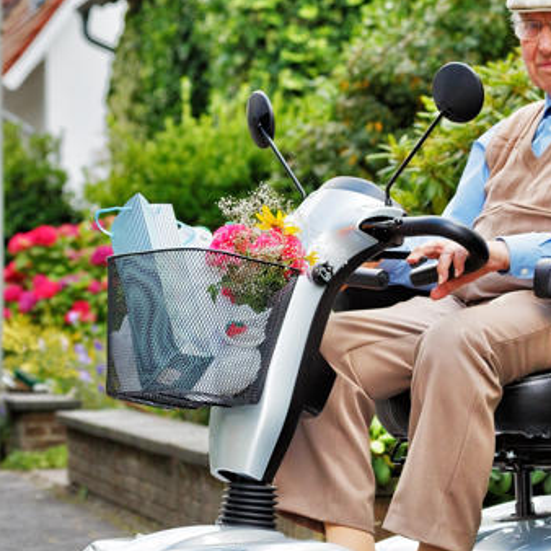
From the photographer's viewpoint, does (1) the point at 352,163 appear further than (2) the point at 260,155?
No

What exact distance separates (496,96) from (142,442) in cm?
272

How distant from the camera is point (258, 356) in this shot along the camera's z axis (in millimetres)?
4097

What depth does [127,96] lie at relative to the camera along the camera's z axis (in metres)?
20.9

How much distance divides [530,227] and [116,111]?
16.9 meters

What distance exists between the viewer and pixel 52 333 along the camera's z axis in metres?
14.2

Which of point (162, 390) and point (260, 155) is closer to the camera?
point (162, 390)

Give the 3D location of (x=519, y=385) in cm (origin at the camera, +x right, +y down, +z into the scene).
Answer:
(56, 25, 425)

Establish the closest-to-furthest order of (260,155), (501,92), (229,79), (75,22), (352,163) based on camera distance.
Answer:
(501,92) → (352,163) → (260,155) → (229,79) → (75,22)

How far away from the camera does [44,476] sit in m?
11.5

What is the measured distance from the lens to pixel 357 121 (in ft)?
29.7

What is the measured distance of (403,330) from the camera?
438cm

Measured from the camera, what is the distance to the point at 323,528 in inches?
170

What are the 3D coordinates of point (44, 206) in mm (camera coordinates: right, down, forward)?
(-2773, -833, 22156)

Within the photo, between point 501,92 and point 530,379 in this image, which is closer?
point 530,379

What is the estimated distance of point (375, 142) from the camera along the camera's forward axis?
29.3ft

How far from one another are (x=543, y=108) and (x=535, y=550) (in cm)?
117

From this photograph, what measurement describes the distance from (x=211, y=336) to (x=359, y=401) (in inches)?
17.0

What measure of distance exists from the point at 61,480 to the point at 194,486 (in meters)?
3.51

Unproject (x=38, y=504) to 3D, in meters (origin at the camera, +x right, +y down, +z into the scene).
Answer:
(-1.31, 1.27, 10.17)

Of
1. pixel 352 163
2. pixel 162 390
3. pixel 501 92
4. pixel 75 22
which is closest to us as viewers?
pixel 162 390

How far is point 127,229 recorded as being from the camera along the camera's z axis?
13.7 feet

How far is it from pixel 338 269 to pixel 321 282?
0.05 m
